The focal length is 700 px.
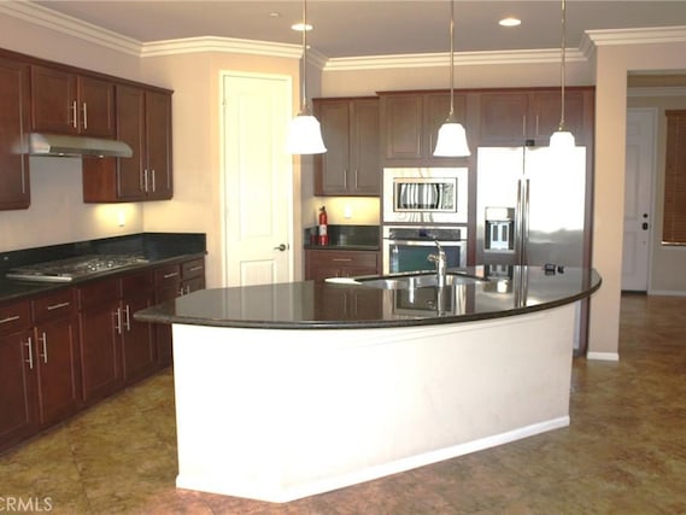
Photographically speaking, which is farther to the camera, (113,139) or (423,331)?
(113,139)

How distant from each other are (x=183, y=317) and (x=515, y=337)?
6.03 feet

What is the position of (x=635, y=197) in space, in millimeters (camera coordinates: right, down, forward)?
(3738, -769, 8905)

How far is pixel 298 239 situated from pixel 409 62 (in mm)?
1943

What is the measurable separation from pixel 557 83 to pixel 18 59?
440 cm

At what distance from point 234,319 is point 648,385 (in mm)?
3455

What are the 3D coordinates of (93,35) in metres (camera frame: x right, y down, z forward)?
(-1.88, -1.67, 5.23)

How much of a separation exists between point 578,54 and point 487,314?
12.1 ft

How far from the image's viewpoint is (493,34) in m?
5.48

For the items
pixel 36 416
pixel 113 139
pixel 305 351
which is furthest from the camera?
pixel 113 139

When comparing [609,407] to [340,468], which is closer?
[340,468]

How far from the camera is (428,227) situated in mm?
6033

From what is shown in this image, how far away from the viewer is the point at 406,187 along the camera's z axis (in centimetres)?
608

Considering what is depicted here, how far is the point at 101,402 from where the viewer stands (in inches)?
183

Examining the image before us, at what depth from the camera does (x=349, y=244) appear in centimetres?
676

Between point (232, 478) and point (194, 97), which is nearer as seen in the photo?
point (232, 478)

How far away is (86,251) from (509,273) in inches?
125

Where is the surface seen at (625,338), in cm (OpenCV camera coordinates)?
(268, 77, 662)

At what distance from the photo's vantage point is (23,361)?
386 cm

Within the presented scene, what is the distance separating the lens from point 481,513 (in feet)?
10.5

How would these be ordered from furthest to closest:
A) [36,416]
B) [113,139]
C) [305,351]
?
[113,139] → [36,416] → [305,351]

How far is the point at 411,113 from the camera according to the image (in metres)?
6.05

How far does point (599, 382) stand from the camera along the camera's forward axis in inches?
203
